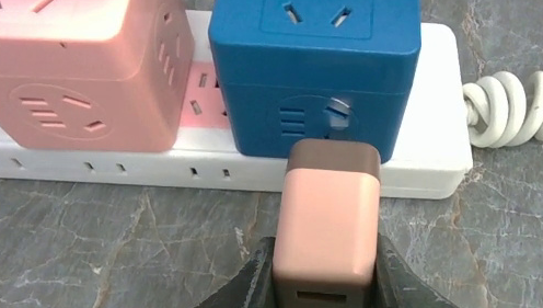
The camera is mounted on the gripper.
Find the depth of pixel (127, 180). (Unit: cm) 20.5
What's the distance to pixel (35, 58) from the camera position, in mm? 144
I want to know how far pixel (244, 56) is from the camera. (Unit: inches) 5.3
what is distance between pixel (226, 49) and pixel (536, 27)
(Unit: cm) 20.2
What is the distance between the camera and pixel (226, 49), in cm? 13.3
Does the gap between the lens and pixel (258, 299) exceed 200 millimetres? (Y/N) N
